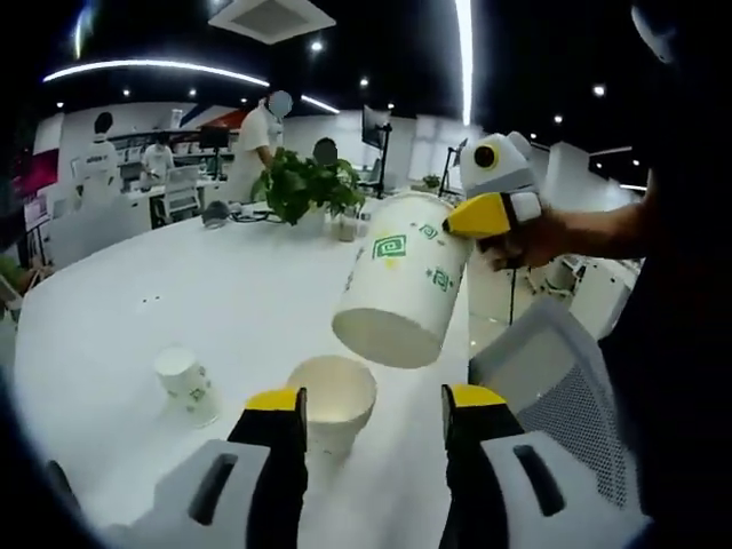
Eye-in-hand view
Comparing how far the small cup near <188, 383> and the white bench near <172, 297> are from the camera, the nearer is the small cup.
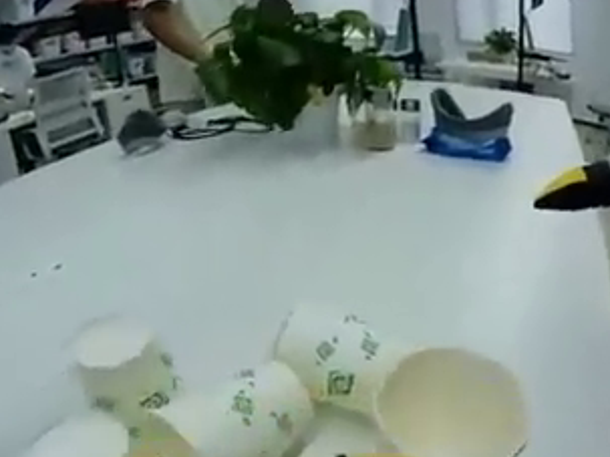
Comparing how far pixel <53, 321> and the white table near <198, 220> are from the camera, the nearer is pixel <53, 321>.
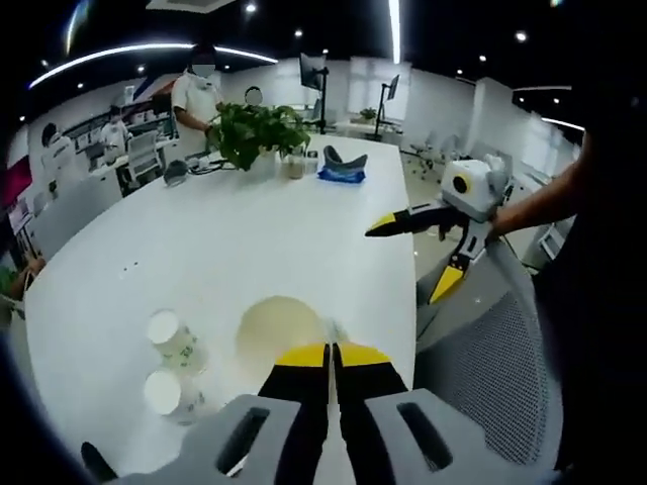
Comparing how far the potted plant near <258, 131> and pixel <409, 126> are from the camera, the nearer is the potted plant near <258, 131>.
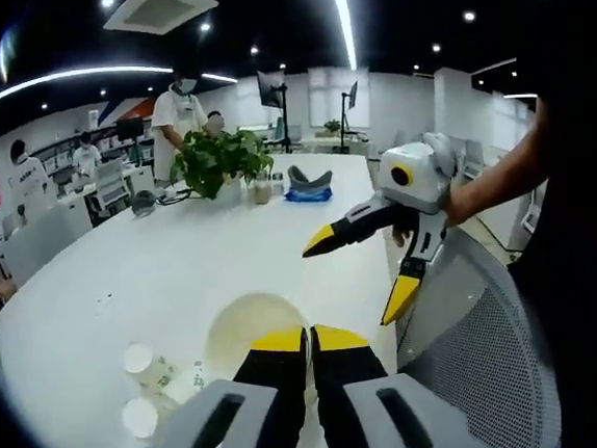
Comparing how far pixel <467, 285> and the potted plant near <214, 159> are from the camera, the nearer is pixel <467, 285>.
